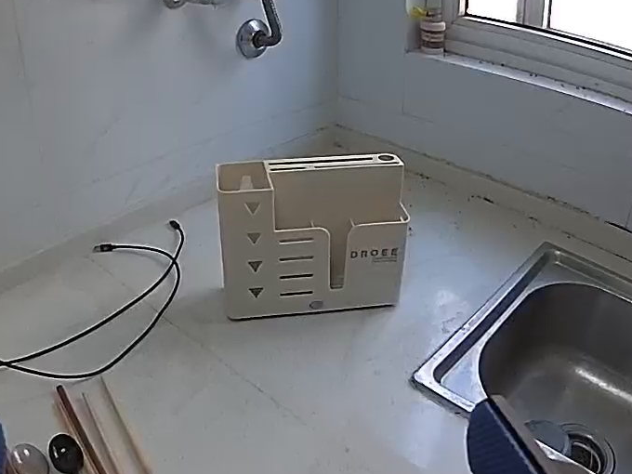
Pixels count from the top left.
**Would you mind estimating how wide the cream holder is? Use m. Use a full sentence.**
The physical width of the cream holder comes out to 0.211 m.

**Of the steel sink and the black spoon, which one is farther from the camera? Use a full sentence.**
Of the black spoon and the steel sink, the one farther from the camera is the steel sink.

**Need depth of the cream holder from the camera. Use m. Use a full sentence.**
The cream holder is at a depth of 0.616 m.

